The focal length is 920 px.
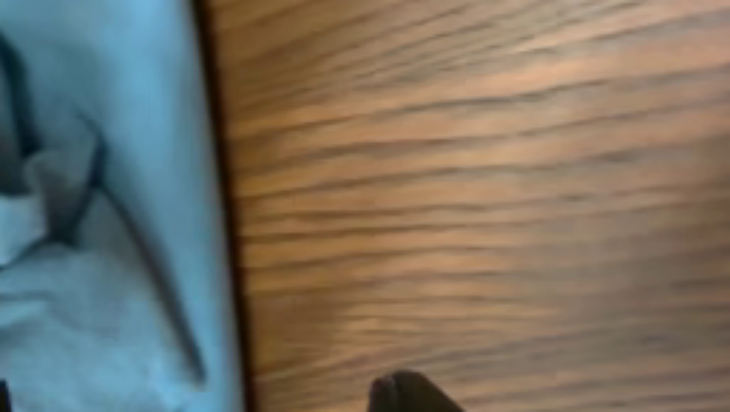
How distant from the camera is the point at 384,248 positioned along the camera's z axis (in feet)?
0.867

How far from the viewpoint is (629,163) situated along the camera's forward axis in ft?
0.775

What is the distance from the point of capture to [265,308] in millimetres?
283

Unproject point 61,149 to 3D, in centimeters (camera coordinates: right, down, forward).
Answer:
(-9.1, -1.6, 26.8)

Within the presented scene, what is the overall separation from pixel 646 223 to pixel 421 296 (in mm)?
61

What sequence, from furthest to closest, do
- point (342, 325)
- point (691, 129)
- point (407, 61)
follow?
point (342, 325)
point (407, 61)
point (691, 129)

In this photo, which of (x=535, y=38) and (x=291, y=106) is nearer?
(x=535, y=38)

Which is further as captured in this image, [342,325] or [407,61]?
[342,325]

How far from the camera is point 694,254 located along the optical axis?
236 millimetres

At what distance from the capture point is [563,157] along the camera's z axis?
0.792 ft

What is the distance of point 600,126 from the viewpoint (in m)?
0.237

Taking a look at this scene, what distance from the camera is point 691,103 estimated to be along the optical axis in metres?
0.228

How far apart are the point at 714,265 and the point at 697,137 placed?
0.030 meters

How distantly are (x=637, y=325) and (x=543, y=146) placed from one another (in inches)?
1.88

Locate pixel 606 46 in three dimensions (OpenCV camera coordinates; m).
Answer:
(0.056, -0.039, 0.232)

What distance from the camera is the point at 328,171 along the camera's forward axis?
265 mm

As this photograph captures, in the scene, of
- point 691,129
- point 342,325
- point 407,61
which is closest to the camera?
point 691,129

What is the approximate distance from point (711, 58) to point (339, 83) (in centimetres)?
9.1

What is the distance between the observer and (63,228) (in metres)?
0.253

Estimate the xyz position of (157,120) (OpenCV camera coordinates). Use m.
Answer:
(-0.060, -0.024, 0.260)

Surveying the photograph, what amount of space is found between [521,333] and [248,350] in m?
0.083

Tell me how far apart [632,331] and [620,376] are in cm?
1.2
